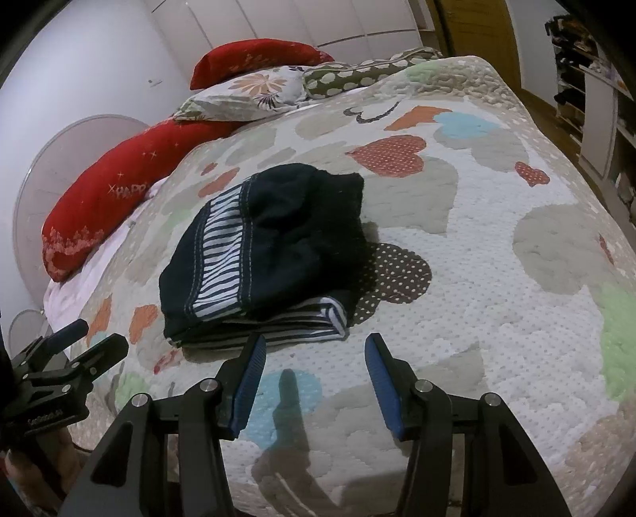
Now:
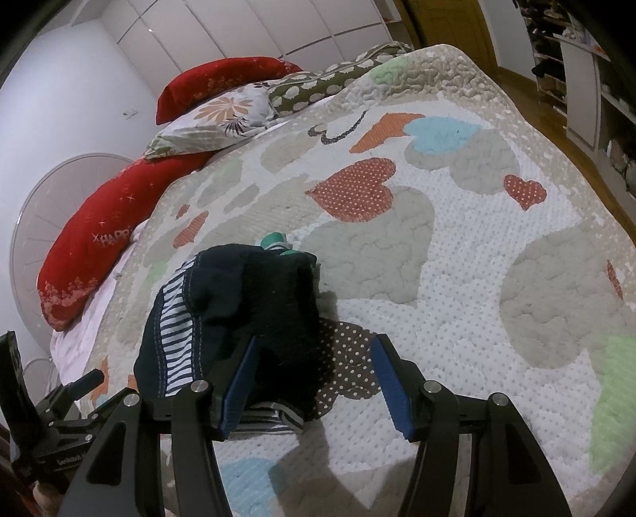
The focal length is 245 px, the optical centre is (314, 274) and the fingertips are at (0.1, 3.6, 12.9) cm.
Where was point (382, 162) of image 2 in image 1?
[414, 138]
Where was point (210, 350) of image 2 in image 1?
[258, 250]
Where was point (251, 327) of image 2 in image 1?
[306, 227]
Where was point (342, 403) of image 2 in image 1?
[385, 307]
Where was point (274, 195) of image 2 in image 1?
[311, 155]
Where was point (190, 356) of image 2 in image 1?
[237, 254]
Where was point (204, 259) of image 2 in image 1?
[262, 176]
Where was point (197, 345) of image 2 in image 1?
[247, 244]
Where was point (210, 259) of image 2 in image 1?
[268, 175]
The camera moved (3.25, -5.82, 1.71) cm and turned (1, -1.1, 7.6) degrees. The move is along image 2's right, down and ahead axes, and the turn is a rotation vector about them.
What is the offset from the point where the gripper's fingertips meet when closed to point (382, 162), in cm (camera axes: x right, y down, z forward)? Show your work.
Same point in image 1: (414, 138)
Lens distortion: too large to triangulate
Depth ≈ 23.2 cm
Right of the camera ≈ 7.2 cm
Down from the camera ≈ -11.8 cm
Offset = (right, down, depth) − fingertips = (7.2, -11.8, 23.2) − (0.1, 3.6, 12.9) = (7.1, -15.4, 10.3) cm
Between the fingers? no
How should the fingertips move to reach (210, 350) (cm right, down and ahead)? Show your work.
Same point in image 1: (258, 250)
Lens distortion: too large to triangulate
Depth ≈ 13.8 cm
Right of the camera ≈ -6.5 cm
Down from the camera ≈ 4.8 cm
Offset = (right, down, depth) − fingertips = (-6.5, 4.8, 13.8) − (0.1, 3.6, 12.9) = (-6.6, 1.2, 0.9) cm
Between the fingers? no
